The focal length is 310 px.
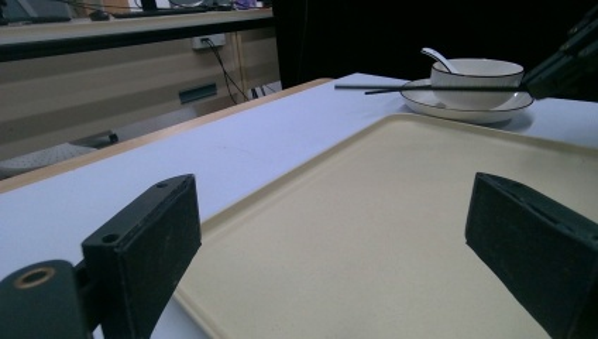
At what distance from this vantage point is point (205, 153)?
0.388 meters

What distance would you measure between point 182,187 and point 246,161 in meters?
0.278

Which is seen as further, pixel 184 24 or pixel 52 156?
pixel 52 156

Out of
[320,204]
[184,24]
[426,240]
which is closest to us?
[426,240]

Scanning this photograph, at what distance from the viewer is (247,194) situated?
0.990ft

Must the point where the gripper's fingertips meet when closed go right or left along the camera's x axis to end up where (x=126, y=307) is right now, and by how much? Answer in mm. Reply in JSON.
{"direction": "left", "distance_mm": 44}

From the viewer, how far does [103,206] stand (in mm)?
295

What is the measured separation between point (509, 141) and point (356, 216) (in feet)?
0.777

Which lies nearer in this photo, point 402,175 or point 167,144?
point 402,175

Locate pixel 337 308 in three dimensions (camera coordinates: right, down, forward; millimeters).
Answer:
(23, 84, 185)

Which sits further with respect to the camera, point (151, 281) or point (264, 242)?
point (264, 242)

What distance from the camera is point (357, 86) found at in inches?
23.46

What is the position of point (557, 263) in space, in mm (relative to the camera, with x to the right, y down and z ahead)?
(55, 20, 65)

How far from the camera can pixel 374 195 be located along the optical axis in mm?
285

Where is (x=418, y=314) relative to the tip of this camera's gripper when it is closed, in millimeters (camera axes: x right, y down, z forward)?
(60, 77, 64)

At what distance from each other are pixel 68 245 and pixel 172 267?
236mm

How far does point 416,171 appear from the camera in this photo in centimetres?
31.9

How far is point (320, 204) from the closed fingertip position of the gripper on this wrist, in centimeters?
16.7

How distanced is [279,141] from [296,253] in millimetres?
205

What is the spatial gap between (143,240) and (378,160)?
305 mm

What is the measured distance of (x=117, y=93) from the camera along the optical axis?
4.194 feet

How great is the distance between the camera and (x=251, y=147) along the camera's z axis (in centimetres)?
39.5

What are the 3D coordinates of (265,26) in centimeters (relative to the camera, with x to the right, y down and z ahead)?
(-15.8, -67.6, 143.7)

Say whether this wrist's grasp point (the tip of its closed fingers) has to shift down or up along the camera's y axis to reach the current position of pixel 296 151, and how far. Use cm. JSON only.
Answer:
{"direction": "up", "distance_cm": 2.9}

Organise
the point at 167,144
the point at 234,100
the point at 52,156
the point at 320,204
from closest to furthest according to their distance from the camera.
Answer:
the point at 320,204 → the point at 167,144 → the point at 52,156 → the point at 234,100

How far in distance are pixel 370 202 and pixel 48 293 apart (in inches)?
9.77

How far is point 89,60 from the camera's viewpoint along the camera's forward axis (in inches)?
46.13
